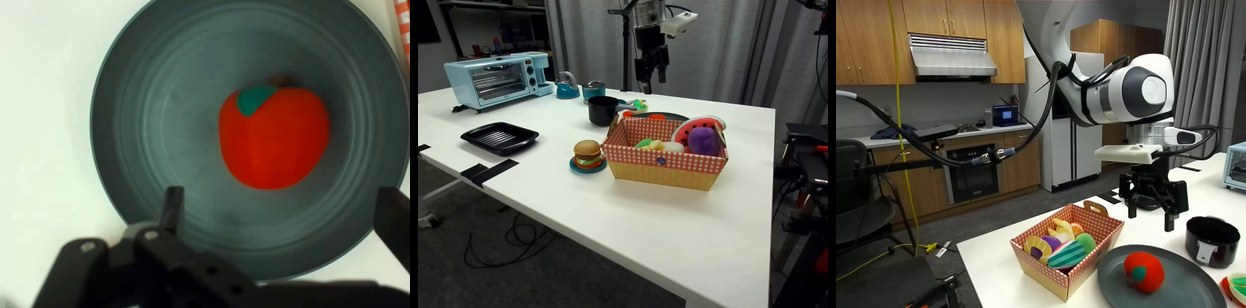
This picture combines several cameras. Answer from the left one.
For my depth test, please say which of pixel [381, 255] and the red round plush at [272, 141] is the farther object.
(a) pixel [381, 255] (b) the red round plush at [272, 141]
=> a
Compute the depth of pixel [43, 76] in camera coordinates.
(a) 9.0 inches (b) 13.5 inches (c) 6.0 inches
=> b
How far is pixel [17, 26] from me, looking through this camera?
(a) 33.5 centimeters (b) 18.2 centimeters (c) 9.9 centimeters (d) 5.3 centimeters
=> a
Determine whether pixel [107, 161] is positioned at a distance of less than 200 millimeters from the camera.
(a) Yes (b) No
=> b
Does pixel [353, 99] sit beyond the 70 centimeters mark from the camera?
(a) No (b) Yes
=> a
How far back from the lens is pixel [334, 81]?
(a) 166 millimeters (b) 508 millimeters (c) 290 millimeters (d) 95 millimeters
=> c
